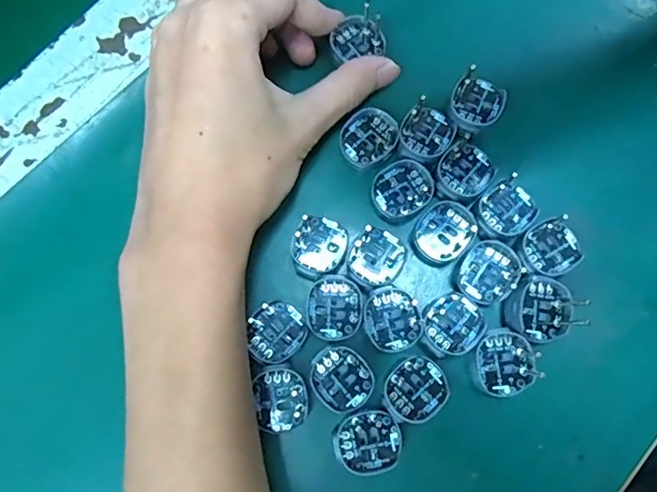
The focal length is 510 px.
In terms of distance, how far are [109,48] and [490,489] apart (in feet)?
0.914

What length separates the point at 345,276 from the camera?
0.227 meters

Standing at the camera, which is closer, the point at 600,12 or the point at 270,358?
the point at 270,358

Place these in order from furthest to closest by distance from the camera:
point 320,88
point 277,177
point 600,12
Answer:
point 600,12, point 320,88, point 277,177

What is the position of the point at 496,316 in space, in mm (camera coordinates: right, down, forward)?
(74, 31, 223)

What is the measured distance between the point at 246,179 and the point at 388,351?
3.75 inches

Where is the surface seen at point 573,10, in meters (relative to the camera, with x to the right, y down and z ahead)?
(0.132, -0.127, 0.273)

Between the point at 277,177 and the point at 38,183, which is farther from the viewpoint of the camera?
the point at 38,183

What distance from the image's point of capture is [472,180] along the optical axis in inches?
9.27

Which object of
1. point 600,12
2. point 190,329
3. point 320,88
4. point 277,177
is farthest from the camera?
point 600,12

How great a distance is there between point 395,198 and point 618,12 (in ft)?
0.530

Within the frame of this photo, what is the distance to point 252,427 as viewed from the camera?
0.197 metres

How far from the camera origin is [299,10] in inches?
8.95

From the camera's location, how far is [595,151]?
258 millimetres

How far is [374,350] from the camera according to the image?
22.1 cm

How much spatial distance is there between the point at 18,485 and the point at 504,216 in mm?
245

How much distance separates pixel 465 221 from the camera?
231mm

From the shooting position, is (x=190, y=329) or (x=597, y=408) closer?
(x=190, y=329)

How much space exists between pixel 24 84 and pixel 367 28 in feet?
0.578

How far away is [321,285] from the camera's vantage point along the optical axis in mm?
226

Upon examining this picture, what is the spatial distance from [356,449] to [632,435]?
0.122 metres

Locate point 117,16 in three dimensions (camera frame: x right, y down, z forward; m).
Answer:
(-0.110, -0.120, 0.264)

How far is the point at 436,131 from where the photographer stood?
24.1cm
